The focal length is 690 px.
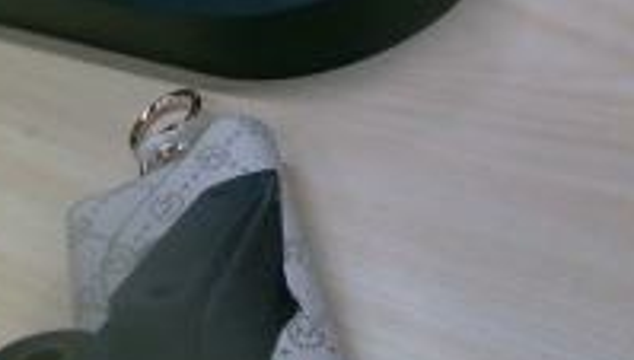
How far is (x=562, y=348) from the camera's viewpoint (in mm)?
158

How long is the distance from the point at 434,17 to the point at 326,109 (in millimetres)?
52

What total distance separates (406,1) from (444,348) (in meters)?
0.12

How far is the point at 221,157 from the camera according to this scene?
0.20 metres

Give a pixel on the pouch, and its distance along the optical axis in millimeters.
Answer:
(301, 352), 153 millimeters

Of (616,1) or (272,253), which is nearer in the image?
(272,253)

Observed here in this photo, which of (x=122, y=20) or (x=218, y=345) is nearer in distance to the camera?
(x=218, y=345)

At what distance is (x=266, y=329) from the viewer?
9.9 centimetres

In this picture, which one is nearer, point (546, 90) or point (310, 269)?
point (310, 269)

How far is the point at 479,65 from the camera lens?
0.22m

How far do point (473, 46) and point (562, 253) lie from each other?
0.284 ft

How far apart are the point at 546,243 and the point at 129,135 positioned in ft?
0.50

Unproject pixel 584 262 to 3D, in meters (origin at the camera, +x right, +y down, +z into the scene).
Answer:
(0.068, 0.021, 0.168)

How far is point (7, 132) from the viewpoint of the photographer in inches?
10.92

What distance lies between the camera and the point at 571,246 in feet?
0.57

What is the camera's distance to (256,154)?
19.9cm

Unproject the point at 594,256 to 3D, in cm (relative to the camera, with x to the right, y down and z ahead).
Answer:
(7.1, 2.0, 16.9)

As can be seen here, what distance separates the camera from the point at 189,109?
0.819 ft
